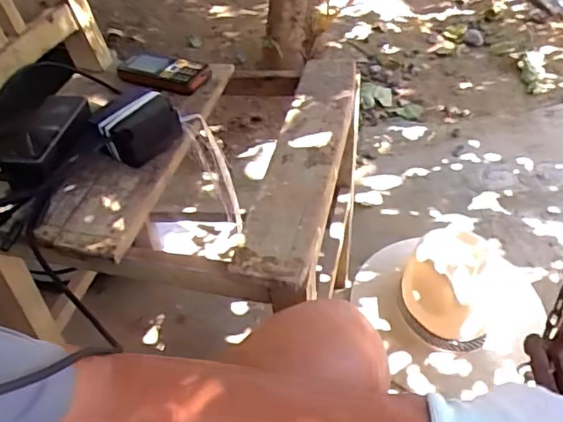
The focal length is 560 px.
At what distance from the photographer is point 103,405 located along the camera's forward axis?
35.4 cm

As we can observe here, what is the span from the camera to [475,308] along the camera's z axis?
0.861 meters

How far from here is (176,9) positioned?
1.811 meters

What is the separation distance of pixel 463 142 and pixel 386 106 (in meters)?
0.237

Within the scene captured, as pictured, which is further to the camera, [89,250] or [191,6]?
[191,6]

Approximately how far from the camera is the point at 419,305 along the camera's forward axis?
910 mm

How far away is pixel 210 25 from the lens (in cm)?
175.8

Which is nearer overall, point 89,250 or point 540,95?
point 89,250

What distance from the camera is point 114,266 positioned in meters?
0.553

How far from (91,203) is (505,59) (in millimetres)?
1429

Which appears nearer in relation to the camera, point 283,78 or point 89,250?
point 89,250

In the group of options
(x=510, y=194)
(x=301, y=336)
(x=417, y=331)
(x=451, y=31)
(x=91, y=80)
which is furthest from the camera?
(x=451, y=31)

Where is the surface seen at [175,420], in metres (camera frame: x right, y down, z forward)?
(-0.067, 0.133, 0.354)

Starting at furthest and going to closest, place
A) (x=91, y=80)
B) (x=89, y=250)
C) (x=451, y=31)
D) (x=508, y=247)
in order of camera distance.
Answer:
(x=451, y=31) → (x=508, y=247) → (x=91, y=80) → (x=89, y=250)

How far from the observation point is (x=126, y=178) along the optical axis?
0.618m

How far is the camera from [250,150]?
1.339 metres

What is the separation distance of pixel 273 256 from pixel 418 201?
0.747 m

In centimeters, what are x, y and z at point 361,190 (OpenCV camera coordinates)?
(17.6, -4.5, 123.4)

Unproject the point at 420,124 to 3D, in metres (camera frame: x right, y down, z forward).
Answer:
(0.352, -0.217, 1.413)

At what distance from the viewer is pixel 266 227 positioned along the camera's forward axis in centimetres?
54.1

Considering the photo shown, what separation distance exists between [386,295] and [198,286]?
21.25 inches

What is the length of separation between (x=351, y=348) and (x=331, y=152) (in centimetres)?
25.4

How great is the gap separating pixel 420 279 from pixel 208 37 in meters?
1.124
